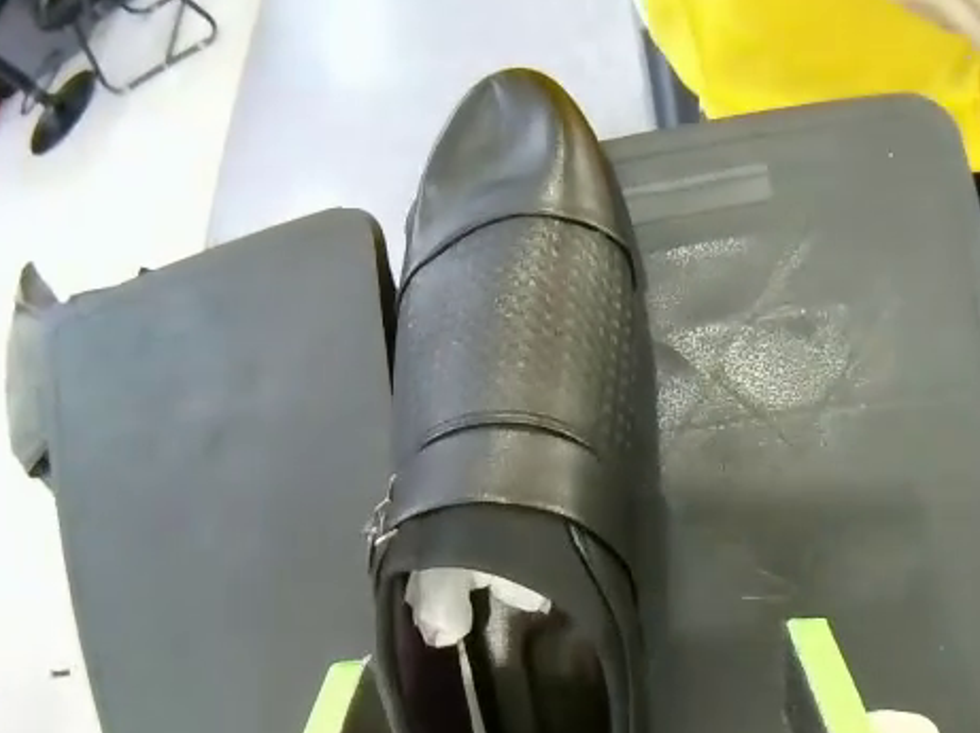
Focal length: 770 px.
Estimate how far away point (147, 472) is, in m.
0.330
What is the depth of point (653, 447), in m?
0.267
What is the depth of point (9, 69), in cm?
205.7
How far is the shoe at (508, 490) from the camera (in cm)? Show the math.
Physical span ≈ 7.0 cm
Edge pixels: (389, 488), (642, 494)
Apparent span = √((642 - 389)² + (494 - 488)²) = 253 px
Distance = focal length · physical span / apparent span = 770 · 7.0 / 253 = 21.3 cm
